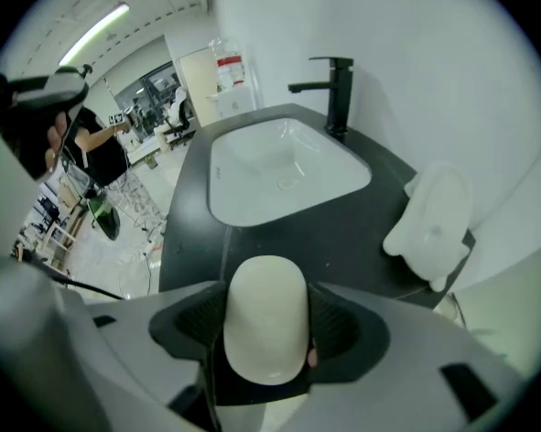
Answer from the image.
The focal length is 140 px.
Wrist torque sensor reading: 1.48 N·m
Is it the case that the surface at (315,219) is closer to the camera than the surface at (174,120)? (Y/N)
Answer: Y
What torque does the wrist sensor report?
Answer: The wrist sensor reports a torque of 1.48 N·m.
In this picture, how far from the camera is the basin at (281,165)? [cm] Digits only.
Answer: 46
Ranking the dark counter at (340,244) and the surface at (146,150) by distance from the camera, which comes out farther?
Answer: surface at (146,150)
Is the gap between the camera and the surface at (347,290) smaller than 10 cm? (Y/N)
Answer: Y
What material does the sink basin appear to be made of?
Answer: The sink basin appears to be made of glazed ceramic.
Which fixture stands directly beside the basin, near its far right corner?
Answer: A black faucet stands beside the basin.
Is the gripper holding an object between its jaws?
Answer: Yes, the gripper is holding an object between its jaws.
